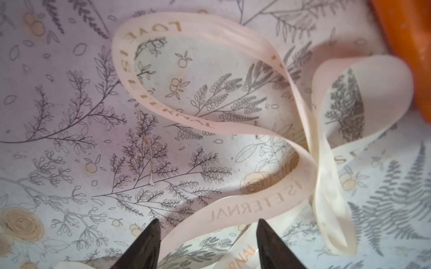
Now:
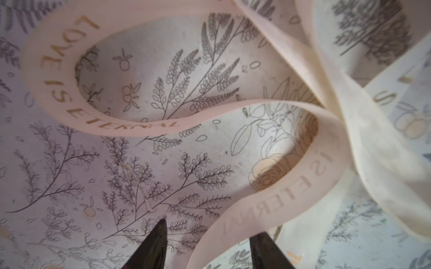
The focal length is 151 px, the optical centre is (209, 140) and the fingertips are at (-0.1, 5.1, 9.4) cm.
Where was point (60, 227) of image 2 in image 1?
[51, 173]
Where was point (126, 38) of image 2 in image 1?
[192, 45]
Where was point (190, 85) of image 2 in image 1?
[226, 100]
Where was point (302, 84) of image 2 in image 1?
[299, 131]
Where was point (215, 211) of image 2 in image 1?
[206, 200]
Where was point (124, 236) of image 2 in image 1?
[116, 199]
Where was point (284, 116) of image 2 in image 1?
[280, 147]
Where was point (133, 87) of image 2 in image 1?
[182, 82]
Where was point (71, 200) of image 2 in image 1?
[77, 151]
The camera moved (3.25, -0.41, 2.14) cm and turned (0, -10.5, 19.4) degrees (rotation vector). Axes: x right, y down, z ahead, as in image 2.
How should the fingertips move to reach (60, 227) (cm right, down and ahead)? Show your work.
Same point in image 1: (51, 173)
Lens distortion: small
Corrected for the turn = (51, 173) rotated by (0, 10.5, -19.4) degrees = (116, 208)
Disparity in x = 116 - 60 = 56 px
Pixels from centre = 116 - 209 = -93 px
Depth = (focal length × move right - pixels from centre × move ahead) / disparity = (151 × 3.25 - (-93) × 2.14) / 56 = (490.75 - (-199.02)) / 56 = 689.77 / 56 = 12.3 cm
Right of the camera ≈ -12.2 cm
Down from the camera ≈ 6.6 cm
From the fingertips = (right, down, depth) - fingertips = (-12.2, 6.6, 12.3) - (-0.1, 5.1, 9.4) = (-12.1, 1.5, 2.9) cm
Would the fingertips close on that exact spot? no
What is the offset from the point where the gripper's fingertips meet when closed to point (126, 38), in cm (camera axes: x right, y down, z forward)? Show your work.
Same point in image 1: (192, 45)
Lens distortion: small
Corrected for the turn = (192, 45) rotated by (0, 10.5, -19.4) degrees = (189, 53)
Disparity in x = 189 - 126 = 63 px
Pixels from centre = 189 - 209 = -20 px
Depth = (focal length × move right - pixels from centre × move ahead) / disparity = (151 × 3.25 - (-20) × 2.14) / 63 = (490.75 - (-42.8)) / 63 = 533.55 / 63 = 8.5 cm
Right of the camera ≈ -4.7 cm
Down from the camera ≈ -5.4 cm
From the fingertips = (right, down, depth) - fingertips = (-4.7, -5.4, 8.5) - (-0.1, 5.1, 9.4) = (-4.6, -10.5, -0.9) cm
Would the fingertips close on that exact spot? no
